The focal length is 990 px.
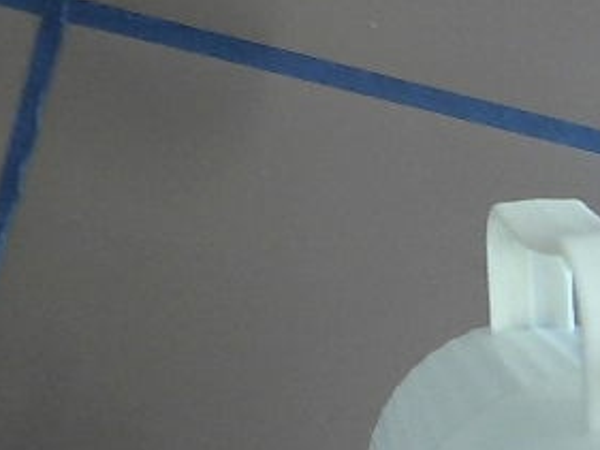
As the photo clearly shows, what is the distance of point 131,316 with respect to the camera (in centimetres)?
38.7

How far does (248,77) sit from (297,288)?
85 mm

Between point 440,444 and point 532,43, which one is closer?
point 440,444

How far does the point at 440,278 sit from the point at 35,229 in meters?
0.160

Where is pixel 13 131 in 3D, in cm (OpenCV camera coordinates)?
(-10.7, -3.5, 37.3)

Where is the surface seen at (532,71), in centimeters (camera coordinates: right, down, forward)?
(9.5, -6.3, 40.0)

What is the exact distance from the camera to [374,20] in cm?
38.8

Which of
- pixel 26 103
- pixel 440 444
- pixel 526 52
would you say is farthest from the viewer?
pixel 526 52

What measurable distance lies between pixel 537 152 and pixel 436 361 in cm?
21.8

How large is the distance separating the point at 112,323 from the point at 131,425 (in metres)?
0.041

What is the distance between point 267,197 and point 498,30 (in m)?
0.115

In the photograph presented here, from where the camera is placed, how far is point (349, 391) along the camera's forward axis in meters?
0.403

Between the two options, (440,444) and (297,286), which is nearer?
(440,444)

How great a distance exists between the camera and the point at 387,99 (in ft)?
1.287

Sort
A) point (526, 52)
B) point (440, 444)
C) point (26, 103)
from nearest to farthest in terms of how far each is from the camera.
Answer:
point (440, 444), point (26, 103), point (526, 52)

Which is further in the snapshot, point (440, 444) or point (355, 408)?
point (355, 408)

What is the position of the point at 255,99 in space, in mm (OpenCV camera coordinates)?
(-17, -49, 385)

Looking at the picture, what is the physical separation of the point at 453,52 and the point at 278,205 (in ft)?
0.307

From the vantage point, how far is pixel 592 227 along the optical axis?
17.8 cm

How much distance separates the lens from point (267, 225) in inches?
15.39

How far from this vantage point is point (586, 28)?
0.401 m

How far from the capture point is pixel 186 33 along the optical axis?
378 millimetres

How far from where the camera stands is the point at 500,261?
0.203m
